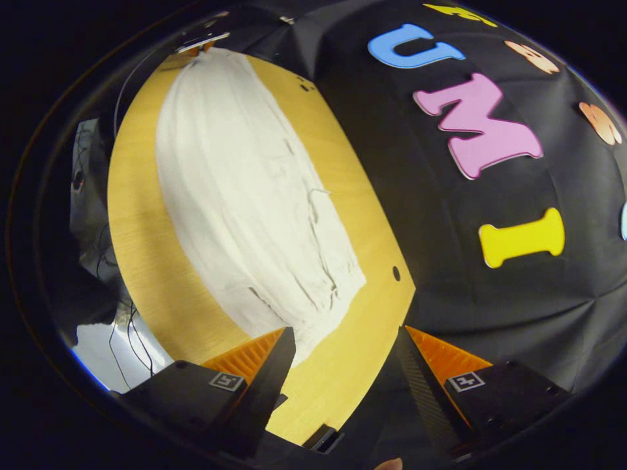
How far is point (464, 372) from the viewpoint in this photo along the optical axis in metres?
0.058

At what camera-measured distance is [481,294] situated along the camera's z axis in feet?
1.944

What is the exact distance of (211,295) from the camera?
21.3 cm

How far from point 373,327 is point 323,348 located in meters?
0.183

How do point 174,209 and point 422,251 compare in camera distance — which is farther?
point 422,251

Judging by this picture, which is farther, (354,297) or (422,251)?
(422,251)

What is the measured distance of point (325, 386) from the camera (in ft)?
0.839

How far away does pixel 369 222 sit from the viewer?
64.9 centimetres

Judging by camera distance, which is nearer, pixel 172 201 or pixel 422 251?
pixel 172 201

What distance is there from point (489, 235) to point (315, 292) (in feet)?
2.106

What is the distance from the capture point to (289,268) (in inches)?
12.74

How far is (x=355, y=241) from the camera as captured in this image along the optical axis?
1.712 ft

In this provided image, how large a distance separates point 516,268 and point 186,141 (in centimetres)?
97.2

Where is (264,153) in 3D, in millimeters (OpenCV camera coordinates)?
(-103, -182, 381)

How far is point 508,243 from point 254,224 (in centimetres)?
77.2

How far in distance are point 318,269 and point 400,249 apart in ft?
1.830

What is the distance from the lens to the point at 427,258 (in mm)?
740

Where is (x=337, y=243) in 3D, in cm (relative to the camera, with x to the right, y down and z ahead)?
(5.1, 2.0, 45.0)

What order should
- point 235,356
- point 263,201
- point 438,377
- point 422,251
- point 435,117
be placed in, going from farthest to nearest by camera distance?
point 422,251
point 435,117
point 263,201
point 235,356
point 438,377

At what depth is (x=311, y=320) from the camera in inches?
12.01

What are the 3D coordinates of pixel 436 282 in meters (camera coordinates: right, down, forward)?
(0.500, 0.223, 0.735)

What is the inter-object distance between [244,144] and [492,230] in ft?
2.546

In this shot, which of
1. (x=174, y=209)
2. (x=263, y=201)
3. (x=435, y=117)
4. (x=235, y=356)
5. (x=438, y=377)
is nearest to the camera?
(x=438, y=377)
